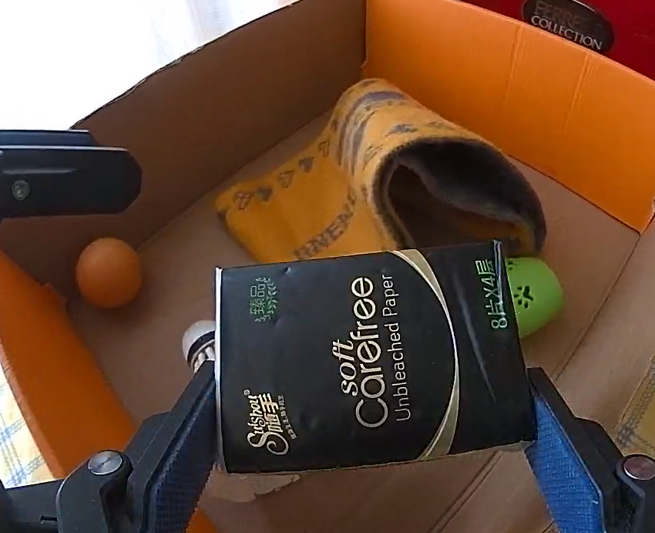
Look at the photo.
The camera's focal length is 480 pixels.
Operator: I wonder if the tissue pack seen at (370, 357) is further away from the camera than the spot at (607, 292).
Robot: nope
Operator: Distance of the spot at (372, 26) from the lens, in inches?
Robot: It's about 12.1 in away.
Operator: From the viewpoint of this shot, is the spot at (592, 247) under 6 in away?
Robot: nope
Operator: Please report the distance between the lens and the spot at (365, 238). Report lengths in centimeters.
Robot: The spot at (365, 238) sits about 24.5 cm away.
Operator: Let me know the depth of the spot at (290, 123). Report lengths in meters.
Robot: I'd say 0.323 m.
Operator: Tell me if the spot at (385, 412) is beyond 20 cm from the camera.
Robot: nope
